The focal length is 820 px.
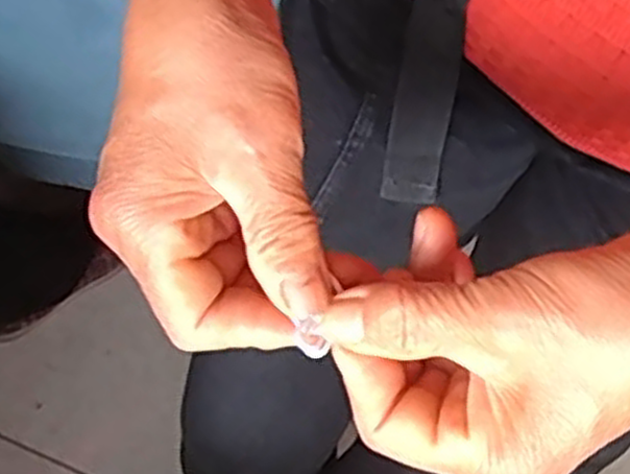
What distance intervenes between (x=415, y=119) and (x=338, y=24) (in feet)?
0.24

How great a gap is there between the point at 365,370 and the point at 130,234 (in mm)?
89

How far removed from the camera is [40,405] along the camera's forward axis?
3.351 ft

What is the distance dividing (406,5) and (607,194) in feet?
0.51

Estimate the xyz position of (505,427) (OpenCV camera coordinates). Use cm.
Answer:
(5.8, 5.7, 25.2)

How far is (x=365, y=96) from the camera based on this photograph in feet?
1.51

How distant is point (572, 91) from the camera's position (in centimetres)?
37.5

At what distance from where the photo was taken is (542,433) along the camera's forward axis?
0.812 feet

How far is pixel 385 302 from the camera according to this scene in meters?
0.27

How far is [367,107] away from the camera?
46.2cm

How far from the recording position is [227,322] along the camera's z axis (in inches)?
10.94

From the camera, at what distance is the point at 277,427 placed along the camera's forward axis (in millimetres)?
520

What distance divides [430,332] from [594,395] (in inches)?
2.02

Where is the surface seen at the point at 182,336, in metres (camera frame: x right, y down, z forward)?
(-0.043, 0.032, 0.278)

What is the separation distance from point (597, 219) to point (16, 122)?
510 mm

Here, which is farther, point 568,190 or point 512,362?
point 568,190

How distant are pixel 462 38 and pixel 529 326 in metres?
0.21

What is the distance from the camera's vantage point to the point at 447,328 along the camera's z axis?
253 millimetres

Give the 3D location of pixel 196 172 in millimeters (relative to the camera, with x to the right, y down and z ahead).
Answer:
(-38, -21, 268)
